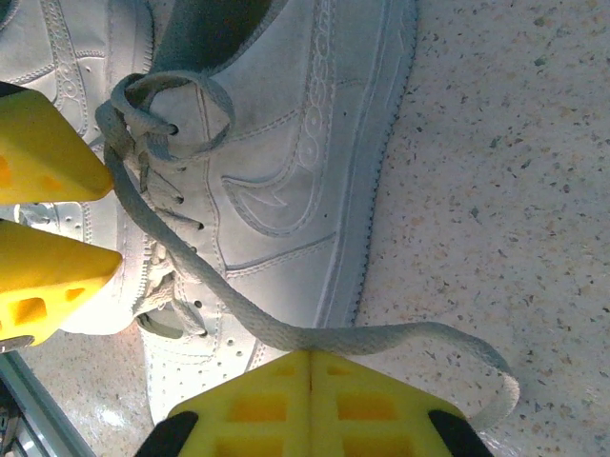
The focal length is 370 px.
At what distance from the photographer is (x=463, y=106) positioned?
0.171 meters

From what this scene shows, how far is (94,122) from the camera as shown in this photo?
26.4 centimetres

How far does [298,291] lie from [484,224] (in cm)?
8.7

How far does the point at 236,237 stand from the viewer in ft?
0.504

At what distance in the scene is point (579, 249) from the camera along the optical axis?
14.5 cm

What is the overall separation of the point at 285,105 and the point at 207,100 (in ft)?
0.088

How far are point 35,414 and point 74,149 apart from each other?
40.1cm

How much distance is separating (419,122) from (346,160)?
50 mm

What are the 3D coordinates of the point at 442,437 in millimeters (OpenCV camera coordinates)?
(21, 31, 56)

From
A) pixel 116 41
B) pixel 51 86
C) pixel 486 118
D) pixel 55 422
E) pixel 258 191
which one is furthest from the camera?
pixel 55 422

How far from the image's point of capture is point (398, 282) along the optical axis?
7.22 inches

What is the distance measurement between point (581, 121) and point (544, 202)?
0.034m

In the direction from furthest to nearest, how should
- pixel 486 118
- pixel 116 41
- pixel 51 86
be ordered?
1. pixel 116 41
2. pixel 51 86
3. pixel 486 118

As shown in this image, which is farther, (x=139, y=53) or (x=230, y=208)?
(x=139, y=53)

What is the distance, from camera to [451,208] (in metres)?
0.172

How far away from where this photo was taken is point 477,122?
0.550ft

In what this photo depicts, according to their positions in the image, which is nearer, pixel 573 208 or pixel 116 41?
pixel 573 208

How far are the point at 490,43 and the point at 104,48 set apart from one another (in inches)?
10.27

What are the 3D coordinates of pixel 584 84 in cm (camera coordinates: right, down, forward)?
(11.1, -5.9, 14.7)

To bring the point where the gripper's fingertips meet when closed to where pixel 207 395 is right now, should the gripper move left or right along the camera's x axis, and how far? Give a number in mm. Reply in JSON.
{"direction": "left", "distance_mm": 20}

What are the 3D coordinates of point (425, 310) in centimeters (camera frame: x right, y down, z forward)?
(5.6, 3.7, 17.6)

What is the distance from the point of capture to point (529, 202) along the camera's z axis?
0.155 m

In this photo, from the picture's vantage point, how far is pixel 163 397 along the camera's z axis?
18.5cm

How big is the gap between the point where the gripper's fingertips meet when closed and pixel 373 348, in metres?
0.016

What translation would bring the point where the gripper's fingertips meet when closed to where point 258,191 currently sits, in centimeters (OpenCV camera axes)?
(-2.0, -5.0, 5.2)

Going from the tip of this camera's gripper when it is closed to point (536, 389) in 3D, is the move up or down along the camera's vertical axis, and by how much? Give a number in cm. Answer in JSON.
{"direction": "down", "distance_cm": 2.9}

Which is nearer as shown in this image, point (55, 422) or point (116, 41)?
point (116, 41)
